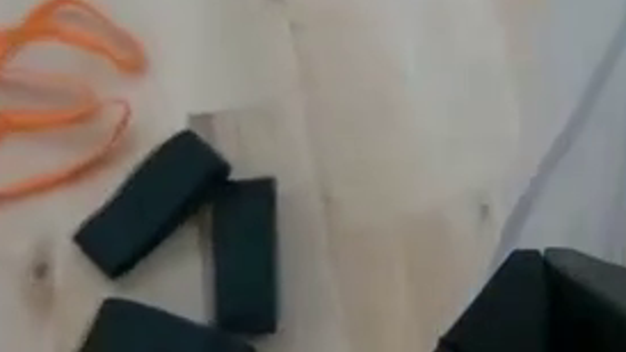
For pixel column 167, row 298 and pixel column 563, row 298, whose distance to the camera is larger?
pixel column 167, row 298

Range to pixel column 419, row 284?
25.8 cm

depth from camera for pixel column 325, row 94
29.6 cm

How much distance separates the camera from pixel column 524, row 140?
28.3 cm

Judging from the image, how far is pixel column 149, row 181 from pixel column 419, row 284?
9.7 cm

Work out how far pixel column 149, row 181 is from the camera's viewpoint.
26.1 cm

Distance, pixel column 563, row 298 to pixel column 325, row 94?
21.8 cm

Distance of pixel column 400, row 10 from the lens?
31.6 cm

